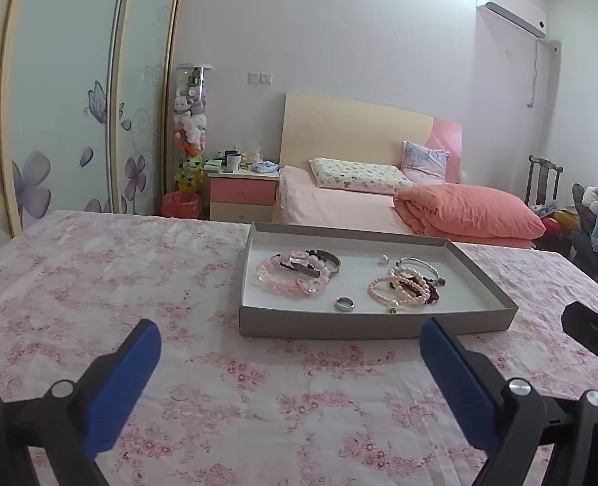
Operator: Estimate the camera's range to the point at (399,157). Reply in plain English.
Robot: The point at (399,157) sits about 2.33 metres away.
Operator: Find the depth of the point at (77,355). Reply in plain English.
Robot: The depth is 0.22 metres.
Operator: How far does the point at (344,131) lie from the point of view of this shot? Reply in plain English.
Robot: It's roughly 2.22 metres from the lens.
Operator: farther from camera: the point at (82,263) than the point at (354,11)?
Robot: no
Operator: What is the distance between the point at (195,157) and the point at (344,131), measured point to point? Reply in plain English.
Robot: Looks like 1.10 metres.
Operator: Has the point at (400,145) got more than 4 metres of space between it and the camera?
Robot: no
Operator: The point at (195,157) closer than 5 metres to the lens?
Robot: yes
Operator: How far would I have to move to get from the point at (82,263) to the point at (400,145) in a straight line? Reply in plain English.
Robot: Roughly 2.36 metres in a straight line.
